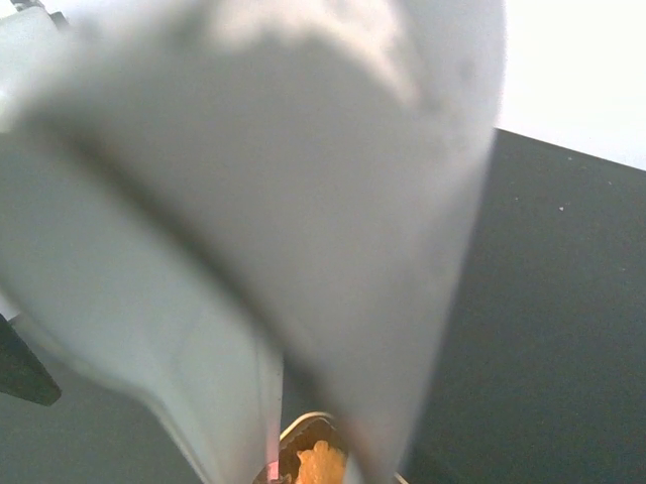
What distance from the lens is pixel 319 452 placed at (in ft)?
0.92

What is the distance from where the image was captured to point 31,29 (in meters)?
0.11

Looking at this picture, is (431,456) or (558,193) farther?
(558,193)

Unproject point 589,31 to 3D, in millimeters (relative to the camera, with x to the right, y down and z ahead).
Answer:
(279, -221, 483)

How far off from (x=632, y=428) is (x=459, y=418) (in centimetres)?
10.8

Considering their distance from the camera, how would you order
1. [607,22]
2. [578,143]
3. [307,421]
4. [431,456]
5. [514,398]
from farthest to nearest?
[578,143]
[607,22]
[514,398]
[431,456]
[307,421]

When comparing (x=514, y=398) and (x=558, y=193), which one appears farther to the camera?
(x=558, y=193)

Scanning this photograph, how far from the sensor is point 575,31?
49.2cm

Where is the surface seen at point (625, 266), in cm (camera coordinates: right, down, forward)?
(26.4, 2.2, 40.6)

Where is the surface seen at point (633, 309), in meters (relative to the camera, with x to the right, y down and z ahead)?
(0.250, 0.054, 0.374)

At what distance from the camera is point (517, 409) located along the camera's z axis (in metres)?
0.32

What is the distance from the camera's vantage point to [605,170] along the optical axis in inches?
20.01

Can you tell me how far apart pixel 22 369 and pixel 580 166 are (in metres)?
0.56

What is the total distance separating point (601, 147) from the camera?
540mm

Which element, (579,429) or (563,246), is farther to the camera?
(563,246)

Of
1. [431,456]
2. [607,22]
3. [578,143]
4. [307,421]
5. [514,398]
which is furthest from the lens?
[578,143]

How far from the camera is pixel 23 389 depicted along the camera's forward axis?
0.547 ft

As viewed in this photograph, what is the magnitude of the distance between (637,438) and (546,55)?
0.41m

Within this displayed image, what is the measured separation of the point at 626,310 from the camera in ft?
1.22

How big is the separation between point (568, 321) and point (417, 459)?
0.17 meters

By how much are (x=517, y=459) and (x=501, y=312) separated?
0.402ft

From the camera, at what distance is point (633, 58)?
18.52 inches

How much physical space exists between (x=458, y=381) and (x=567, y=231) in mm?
206
